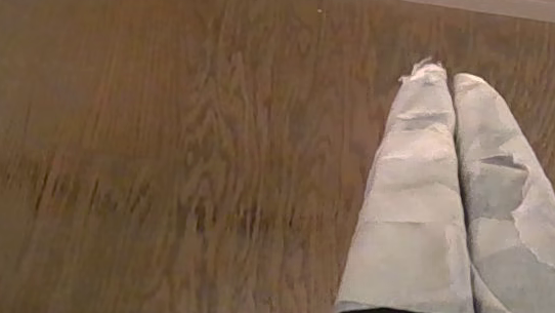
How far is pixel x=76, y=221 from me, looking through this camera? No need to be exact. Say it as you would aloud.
Seventy centimetres
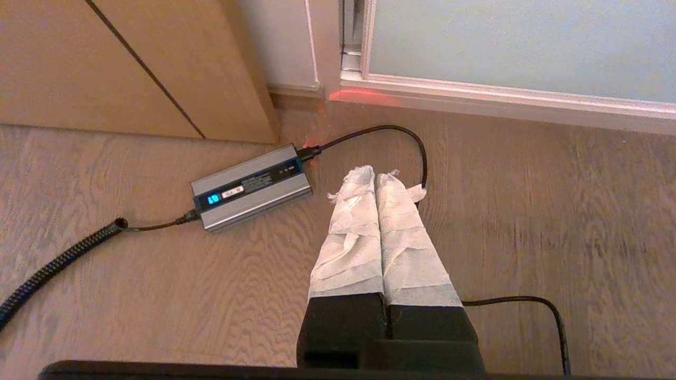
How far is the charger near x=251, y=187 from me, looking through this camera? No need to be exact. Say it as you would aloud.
Sixty-seven centimetres
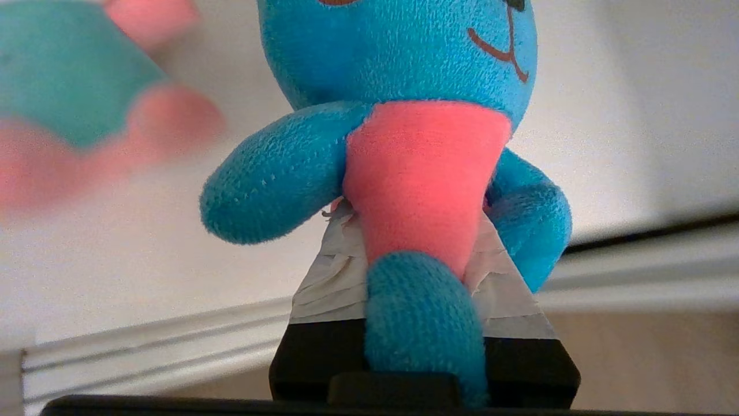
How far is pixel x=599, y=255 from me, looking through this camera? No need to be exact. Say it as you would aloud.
Fifty-three centimetres
